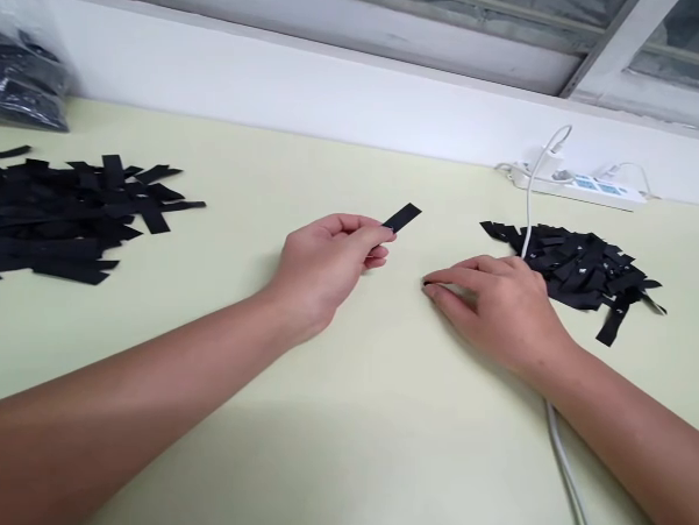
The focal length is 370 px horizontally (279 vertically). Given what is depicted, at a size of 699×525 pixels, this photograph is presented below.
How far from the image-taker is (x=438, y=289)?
329 mm

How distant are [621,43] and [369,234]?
579 millimetres

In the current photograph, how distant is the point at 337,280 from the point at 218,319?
0.249 ft

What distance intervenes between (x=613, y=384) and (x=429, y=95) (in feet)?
1.655

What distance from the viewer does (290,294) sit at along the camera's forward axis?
24.6 centimetres

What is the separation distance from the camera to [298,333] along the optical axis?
254 mm

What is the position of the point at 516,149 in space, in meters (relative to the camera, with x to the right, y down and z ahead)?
(0.272, -0.246, 0.561)

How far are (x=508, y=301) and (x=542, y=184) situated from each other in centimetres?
37.0

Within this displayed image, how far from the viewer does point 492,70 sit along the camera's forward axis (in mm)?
536

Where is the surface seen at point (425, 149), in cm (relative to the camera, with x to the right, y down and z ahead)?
(11.4, -22.7, 53.7)

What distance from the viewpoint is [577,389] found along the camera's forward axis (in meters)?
0.234

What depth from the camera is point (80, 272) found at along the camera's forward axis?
1.023 ft

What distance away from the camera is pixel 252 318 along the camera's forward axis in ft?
0.774

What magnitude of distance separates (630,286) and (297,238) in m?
0.362

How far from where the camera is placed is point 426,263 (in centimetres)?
38.2

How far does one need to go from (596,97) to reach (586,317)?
48.7 cm

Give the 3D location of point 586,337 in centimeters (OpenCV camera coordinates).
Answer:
(22.1, 9.3, 32.9)

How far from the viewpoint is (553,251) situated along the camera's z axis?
1.213 ft
